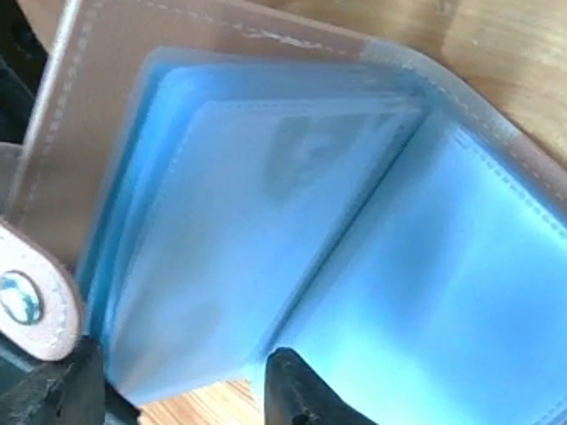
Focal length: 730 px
- the spot at [368, 175] camera depth: 16.0 cm
- distance camera to the spot at [378, 276]: 17.3 cm
- the spot at [368, 175] → the spot at [378, 276] length: 2.7 cm
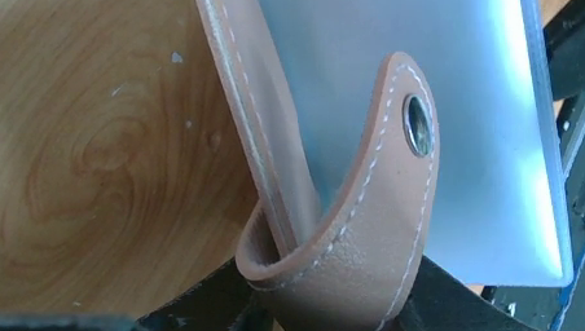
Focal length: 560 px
- the spot at [535, 318] camera depth: 26.3 cm
- distance camera to the spot at [374, 210]: 7.7 cm
- the spot at [189, 9] → the spot at [12, 210] length: 5.9 cm
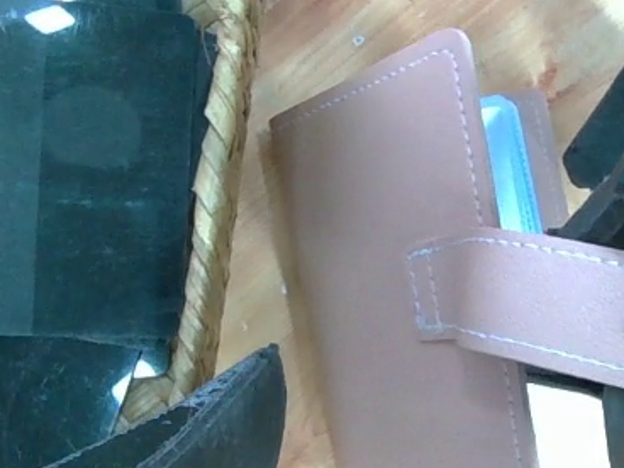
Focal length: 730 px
- the spot at [245, 397] camera depth: 12.0 cm
- distance camera to the spot at [557, 358]: 11.5 cm
- the spot at [2, 300] → the spot at [112, 394] length: 3.5 cm
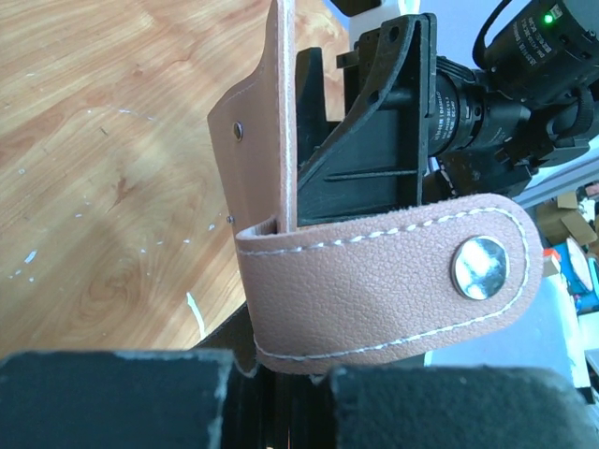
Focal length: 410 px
- the spot at [148, 217] camera depth: 28.1 cm
- distance camera to the spot at [51, 336]: 21.3 cm
- the spot at [526, 410] → the spot at [158, 312] length: 25.5 cm
